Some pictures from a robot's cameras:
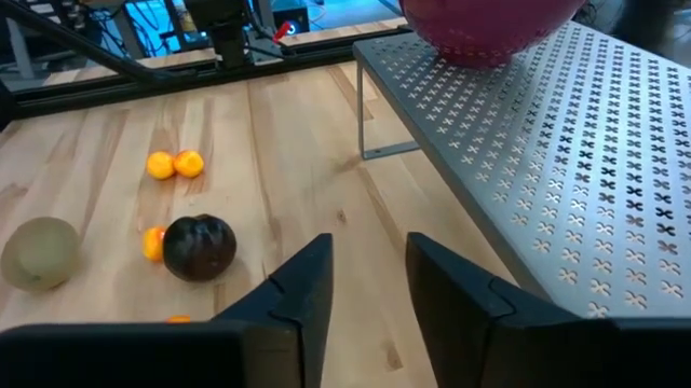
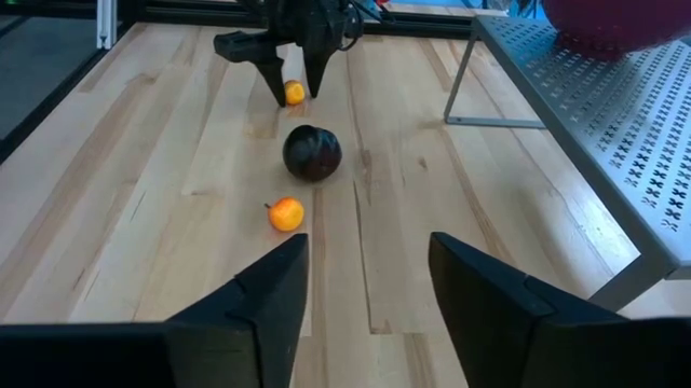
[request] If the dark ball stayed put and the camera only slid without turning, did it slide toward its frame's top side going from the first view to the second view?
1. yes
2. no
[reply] 2
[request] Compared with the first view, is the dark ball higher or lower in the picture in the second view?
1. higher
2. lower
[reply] 1
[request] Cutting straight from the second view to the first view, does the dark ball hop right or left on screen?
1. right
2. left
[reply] 2
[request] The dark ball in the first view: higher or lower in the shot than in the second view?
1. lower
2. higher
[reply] 1
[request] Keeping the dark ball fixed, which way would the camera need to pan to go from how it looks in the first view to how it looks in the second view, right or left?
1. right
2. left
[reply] 2
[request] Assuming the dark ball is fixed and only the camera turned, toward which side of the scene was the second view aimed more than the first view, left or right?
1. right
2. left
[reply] 2
